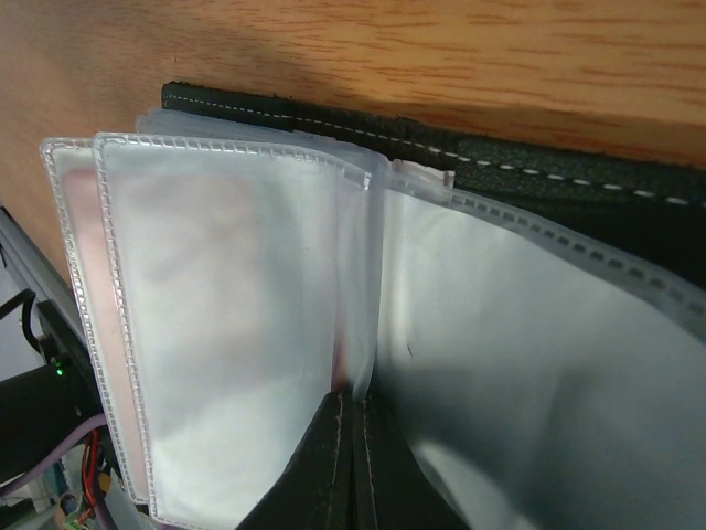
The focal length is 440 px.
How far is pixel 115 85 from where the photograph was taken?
152 millimetres

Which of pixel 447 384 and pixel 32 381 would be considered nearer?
pixel 447 384

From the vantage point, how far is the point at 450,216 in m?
0.063

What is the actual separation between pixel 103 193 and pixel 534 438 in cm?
8.2

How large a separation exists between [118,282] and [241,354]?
0.028m

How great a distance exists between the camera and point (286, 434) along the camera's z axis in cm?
9.6

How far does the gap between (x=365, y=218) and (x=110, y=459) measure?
0.317 metres

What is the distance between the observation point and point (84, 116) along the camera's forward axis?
18.3 cm

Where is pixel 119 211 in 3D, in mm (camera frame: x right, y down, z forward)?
(-42, -9, 78)

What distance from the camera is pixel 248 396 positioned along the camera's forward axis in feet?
0.308

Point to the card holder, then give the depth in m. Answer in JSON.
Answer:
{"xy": [553, 167], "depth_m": 0.054}

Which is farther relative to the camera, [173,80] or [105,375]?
[173,80]

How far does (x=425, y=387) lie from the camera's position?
77mm

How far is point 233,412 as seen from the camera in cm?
9.6

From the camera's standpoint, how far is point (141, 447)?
0.108 metres

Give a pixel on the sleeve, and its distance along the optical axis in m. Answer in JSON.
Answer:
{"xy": [374, 275], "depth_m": 0.076}

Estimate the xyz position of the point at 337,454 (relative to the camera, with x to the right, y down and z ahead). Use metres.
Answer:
(-0.002, 0.029, 0.065)

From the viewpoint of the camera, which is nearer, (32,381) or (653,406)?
(653,406)

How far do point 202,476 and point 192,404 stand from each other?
0.069 ft
